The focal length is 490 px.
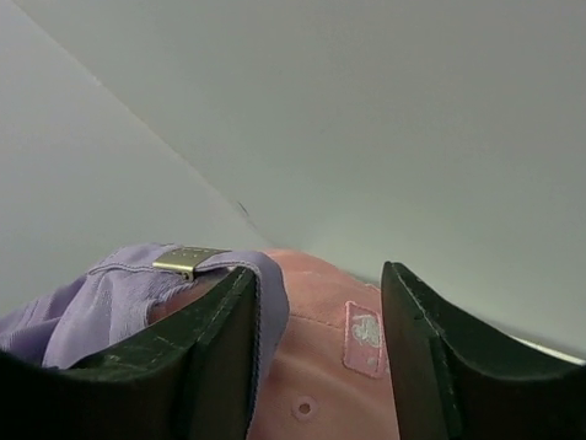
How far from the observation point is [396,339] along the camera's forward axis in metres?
0.12

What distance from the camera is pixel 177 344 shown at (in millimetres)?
84

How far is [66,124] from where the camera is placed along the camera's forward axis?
776 mm

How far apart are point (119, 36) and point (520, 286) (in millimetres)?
555

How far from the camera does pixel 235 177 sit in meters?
0.80

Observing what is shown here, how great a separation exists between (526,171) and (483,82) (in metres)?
0.08

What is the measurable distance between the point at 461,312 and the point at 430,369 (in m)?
0.02

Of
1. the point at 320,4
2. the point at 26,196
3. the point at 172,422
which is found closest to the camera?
the point at 172,422

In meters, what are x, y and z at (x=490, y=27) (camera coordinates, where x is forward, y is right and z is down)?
(0.260, 0.111, -0.108)

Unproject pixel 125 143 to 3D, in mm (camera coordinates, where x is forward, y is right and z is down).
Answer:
(829, -281, -130)

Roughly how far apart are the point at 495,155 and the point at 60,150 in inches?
26.53

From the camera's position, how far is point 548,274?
0.44 meters

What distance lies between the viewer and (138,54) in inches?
24.27

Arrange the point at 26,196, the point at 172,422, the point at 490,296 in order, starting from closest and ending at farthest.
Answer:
the point at 172,422 → the point at 490,296 → the point at 26,196

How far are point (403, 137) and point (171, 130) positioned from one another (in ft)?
1.61

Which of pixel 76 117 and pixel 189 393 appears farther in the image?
pixel 76 117

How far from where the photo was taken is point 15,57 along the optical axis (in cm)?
72.5

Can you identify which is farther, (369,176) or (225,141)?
(225,141)

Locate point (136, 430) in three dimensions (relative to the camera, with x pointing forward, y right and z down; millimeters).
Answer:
(58, -18, 25)

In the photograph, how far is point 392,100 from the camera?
37.4cm

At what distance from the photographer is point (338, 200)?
0.62m

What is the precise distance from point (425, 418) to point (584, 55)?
0.23m

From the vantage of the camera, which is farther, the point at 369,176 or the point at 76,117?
the point at 76,117
